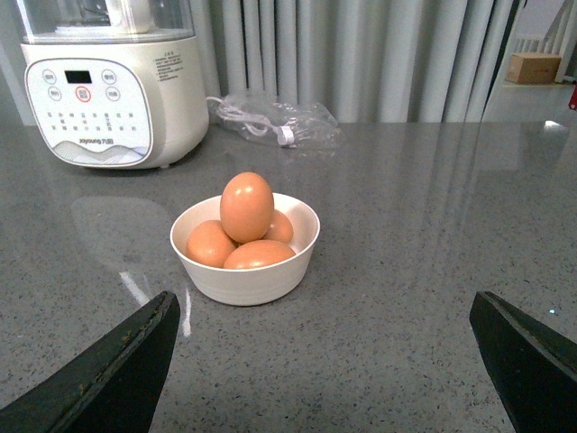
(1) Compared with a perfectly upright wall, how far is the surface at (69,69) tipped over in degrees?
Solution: 0 deg
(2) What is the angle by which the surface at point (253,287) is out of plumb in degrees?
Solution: 16 deg
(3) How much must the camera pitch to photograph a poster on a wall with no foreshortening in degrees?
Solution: 30 deg
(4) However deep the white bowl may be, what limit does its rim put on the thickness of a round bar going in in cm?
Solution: 10.9cm
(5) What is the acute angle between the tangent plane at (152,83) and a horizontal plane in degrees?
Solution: 83 deg
